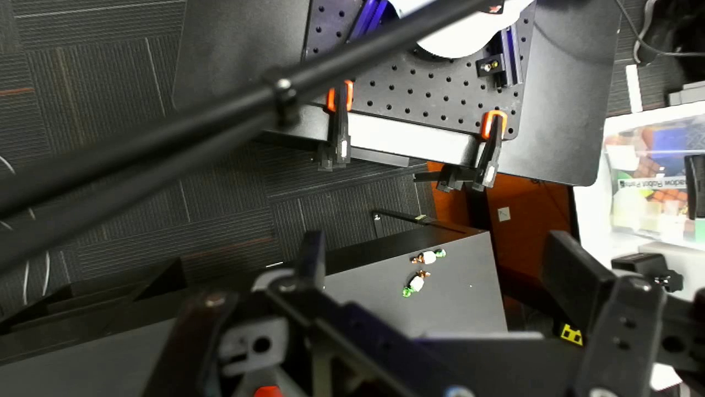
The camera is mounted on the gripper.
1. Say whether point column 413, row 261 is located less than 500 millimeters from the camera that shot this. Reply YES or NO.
NO
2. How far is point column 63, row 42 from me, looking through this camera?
roughly 49.9 inches
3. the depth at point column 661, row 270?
roughly 35.9 inches
